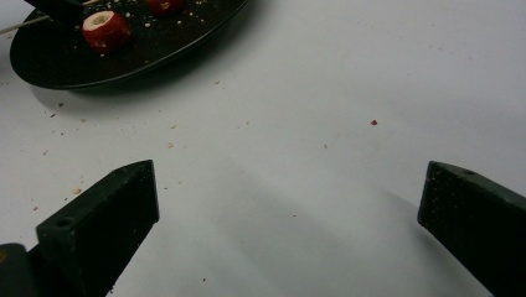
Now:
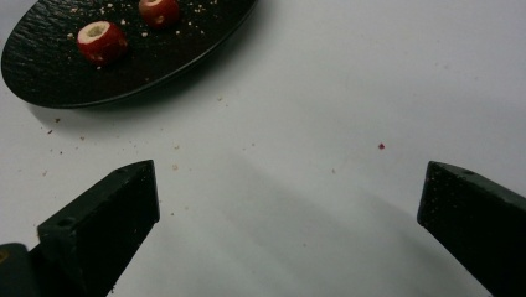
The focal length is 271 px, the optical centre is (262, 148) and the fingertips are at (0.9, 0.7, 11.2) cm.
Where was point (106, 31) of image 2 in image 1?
[109, 19]
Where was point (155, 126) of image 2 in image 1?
[153, 108]
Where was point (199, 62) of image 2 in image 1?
[197, 45]
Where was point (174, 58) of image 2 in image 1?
[174, 44]
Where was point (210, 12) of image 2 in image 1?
[210, 4]
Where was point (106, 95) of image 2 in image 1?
[106, 77]
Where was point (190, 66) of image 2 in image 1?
[189, 48]
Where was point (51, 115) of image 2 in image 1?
[54, 100]
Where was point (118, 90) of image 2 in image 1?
[118, 72]
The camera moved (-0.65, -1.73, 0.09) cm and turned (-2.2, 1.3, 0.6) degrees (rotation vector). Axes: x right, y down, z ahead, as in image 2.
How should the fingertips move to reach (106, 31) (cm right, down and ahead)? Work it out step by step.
In image 1: (109, 19)
Lens distortion: small
Corrected for the turn = (109, 19) rotated by (2.2, -1.3, -0.6) degrees = (96, 6)
Shift in y = 6 - 31 = -25 px
Pixels from centre = 6 - 148 = -142 px
Depth = (focal length × move down - pixels from centre × move ahead) / shift = (271 × (-1.73) - (-142) × 0.09) / (-25) = (-468.83 - (-12.78)) / (-25) = -456.05 / (-25) = 18.2 cm
Right of the camera ≈ -10.6 cm
Down from the camera ≈ -8.0 cm
From the fingertips = (right, down, depth) - fingertips = (-10.6, -8.0, 18.2) - (0.9, 0.7, 11.2) = (-11.5, -8.7, 7.0) cm
If I closed now, would that point be between the fingertips? no
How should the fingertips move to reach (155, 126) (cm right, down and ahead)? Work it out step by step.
In image 1: (153, 108)
Lens distortion: small
Corrected for the turn = (153, 108) rotated by (2.2, -1.3, -0.6) degrees = (145, 98)
Shift in y = 98 - 126 = -28 px
Pixels from centre = 98 - 148 = -50 px
Depth = (focal length × move down - pixels from centre × move ahead) / shift = (271 × (-1.73) - (-50) × 0.09) / (-28) = (-468.83 - (-4.5)) / (-28) = -464.33 / (-28) = 16.6 cm
Right of the camera = (x - centre x) × depth / focal length = (155 - 262) × 16.6 / 271 = -6.6 cm
Down from the camera = (y - centre y) × depth / focal length = (126 - 148) × 16.6 / 271 = -1.3 cm
From the fingertips = (right, down, depth) - fingertips = (-6.6, -1.3, 16.6) - (0.9, 0.7, 11.2) = (-7.5, -2.0, 5.4) cm
If I closed now, would that point be between the fingertips? no
